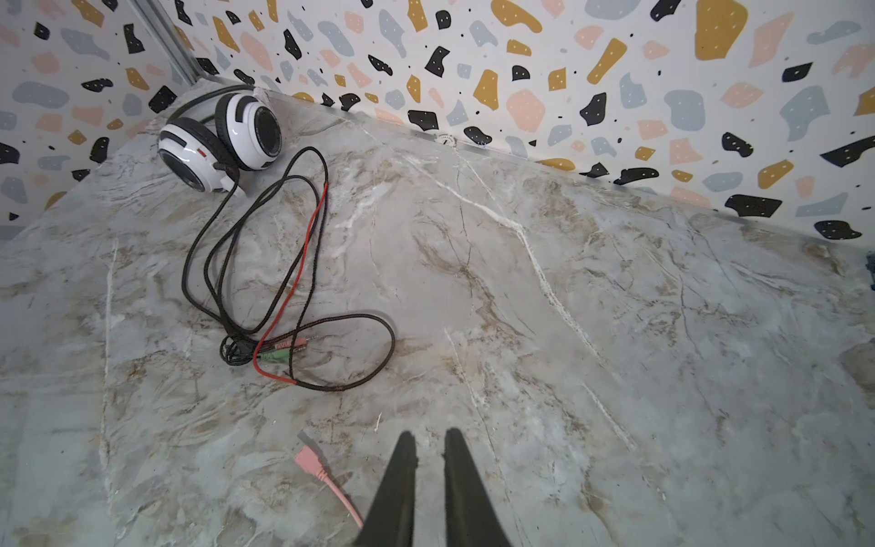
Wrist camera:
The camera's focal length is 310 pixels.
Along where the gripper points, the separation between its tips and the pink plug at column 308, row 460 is 13.4 cm.
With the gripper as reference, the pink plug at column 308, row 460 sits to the left.
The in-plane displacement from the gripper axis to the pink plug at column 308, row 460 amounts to 12.0 cm left and 20.9 cm down.
